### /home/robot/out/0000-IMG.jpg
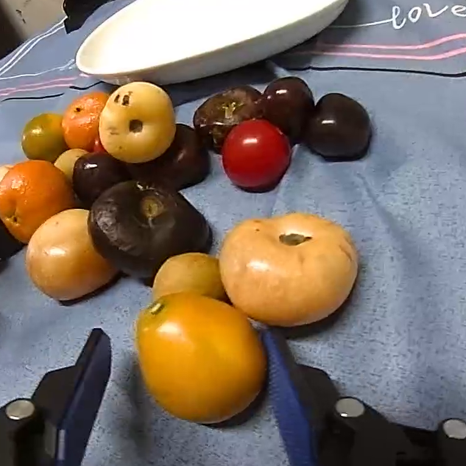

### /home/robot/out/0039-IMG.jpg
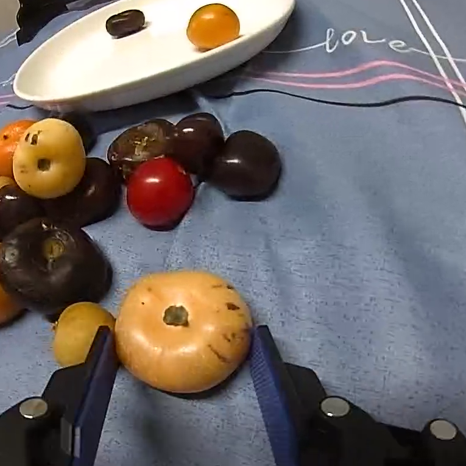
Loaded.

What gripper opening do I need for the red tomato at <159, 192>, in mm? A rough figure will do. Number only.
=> 31
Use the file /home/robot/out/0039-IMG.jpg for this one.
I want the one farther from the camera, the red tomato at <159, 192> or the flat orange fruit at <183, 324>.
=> red tomato
